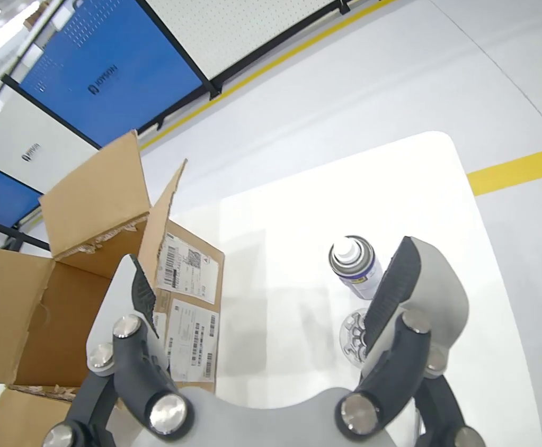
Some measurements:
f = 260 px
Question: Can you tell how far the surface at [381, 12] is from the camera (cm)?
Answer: I'd say 159.5 cm.

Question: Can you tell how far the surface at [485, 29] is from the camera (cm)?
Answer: I'd say 113.2 cm.

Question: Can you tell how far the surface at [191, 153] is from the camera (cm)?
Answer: I'd say 201.2 cm.

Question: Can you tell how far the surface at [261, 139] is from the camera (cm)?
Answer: I'd say 162.3 cm.

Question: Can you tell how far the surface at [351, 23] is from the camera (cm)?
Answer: I'd say 170.7 cm.

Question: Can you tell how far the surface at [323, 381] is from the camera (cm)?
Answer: I'd say 29.5 cm.

